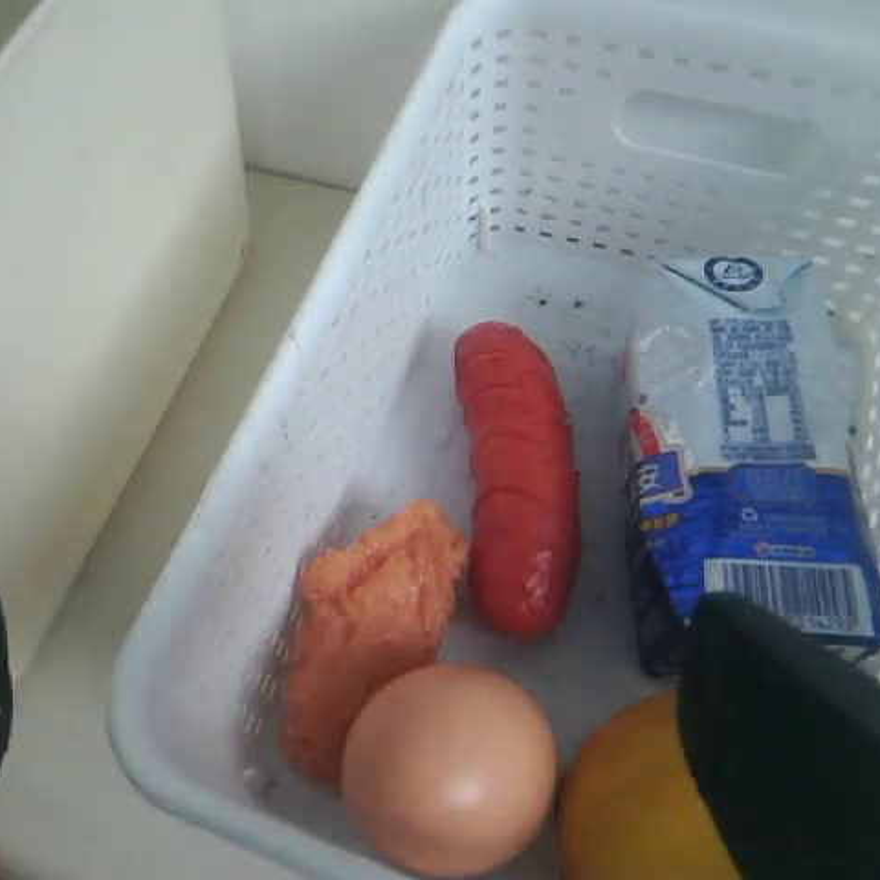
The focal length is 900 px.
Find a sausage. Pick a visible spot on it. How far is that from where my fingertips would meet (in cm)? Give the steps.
Where the fingertips would meet: pixel (354, 658), depth ≈ 12.0 cm
Sausage: pixel (527, 536), depth ≈ 22.4 cm
Forward = object depth − fingertip depth = 22.4 − 12.0 = 10.4 cm
Right of the fingertips ≈ 4.4 cm
Down from the fingertips ≈ -0.1 cm
Distance = √(forward² + right² + down²) = √(10.4² + 4.4² + (-0.1)²) = 11.3 cm
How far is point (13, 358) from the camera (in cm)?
18.3
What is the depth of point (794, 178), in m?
0.247
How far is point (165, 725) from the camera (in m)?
0.160
